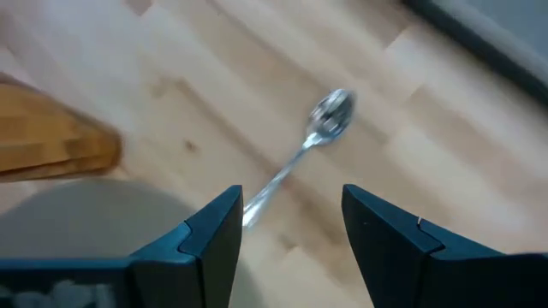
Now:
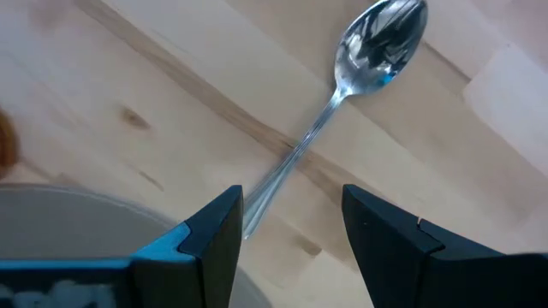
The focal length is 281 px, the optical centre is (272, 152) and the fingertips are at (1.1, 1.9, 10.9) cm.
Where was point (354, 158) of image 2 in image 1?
[320, 183]
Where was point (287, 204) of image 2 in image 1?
[275, 210]
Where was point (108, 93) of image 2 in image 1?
[180, 132]
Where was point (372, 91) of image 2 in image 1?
[328, 143]
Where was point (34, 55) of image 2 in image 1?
[145, 108]
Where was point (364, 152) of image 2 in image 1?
[325, 179]
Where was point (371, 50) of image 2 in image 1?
[326, 120]
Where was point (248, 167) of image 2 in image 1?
[252, 182]
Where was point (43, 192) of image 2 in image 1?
[126, 186]
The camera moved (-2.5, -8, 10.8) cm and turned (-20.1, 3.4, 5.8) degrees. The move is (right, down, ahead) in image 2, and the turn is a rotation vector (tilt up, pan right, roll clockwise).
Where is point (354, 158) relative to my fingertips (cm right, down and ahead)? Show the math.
In image 1: (320, 183)
Lens distortion: small
Without the rotation = (320, 183) rotated by (20.1, -3.4, -5.8) degrees = (302, 79)
Shift in y = 79 − 158 = -79 px
Pixels from centre = 79 − 152 = -73 px
Depth = (focal length × move down − pixels from centre × move ahead) ÷ shift = (281 × (-8) − (-73) × 10.8) ÷ (-79) = (-2248 − (-788.4)) ÷ (-79) = -1459.6 ÷ (-79) = 18.5 cm
Right of the camera = (x − centre x) × depth ÷ focal length = (354 − 272) × 18.5 ÷ 281 = 5.4 cm
Down from the camera = (y − centre y) × depth ÷ focal length = (158 − 152) × 18.5 ÷ 281 = 0.4 cm
Offset = (right, down, depth) − fingertips = (5.4, 0.4, 18.5) − (1.1, 1.9, 10.9) = (4.3, -1.5, 7.6) cm
Between the fingers? no
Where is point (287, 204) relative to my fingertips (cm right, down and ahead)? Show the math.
In image 1: (275, 210)
Lens distortion: small
Without the rotation = (275, 210) rotated by (20.1, -3.4, -5.8) degrees = (259, 111)
Shift in y = 111 − 204 = -93 px
Pixels from centre = 111 − 152 = -41 px
Depth = (focal length × move down − pixels from centre × move ahead) ÷ shift = (281 × (-8) − (-41) × 10.8) ÷ (-93) = (-2248 − (-442.8)) ÷ (-93) = -1805.2 ÷ (-93) = 19.4 cm
Right of the camera = (x − centre x) × depth ÷ focal length = (287 − 272) × 19.4 ÷ 281 = 1.0 cm
Down from the camera = (y − centre y) × depth ÷ focal length = (204 − 152) × 19.4 ÷ 281 = 3.6 cm
Offset = (right, down, depth) − fingertips = (1.0, 3.6, 19.4) − (1.1, 1.9, 10.9) = (-0.1, 1.7, 8.5) cm
Between the fingers? no
